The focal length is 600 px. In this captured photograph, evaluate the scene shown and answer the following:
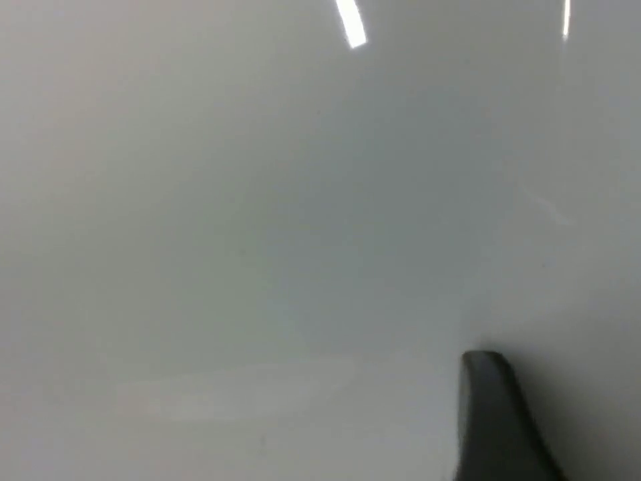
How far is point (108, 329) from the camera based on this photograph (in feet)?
0.516

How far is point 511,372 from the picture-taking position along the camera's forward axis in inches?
4.15

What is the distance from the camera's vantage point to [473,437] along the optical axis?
9.1 cm

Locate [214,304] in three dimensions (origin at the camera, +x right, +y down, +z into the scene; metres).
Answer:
(-0.025, 0.015, 0.146)

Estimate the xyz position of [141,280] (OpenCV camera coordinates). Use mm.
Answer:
(-43, 10, 150)

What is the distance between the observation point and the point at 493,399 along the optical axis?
9.7 centimetres

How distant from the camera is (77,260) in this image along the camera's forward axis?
6.00 inches

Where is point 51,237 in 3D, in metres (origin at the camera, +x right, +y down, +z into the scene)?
(-0.065, -0.001, 0.152)

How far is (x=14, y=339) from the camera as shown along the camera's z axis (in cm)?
16.4

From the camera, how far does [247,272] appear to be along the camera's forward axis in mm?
141

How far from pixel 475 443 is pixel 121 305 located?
0.099m

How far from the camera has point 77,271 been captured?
0.505 ft

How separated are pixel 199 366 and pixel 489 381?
78mm

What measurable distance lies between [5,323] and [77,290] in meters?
0.024

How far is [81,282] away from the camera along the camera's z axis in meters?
0.155
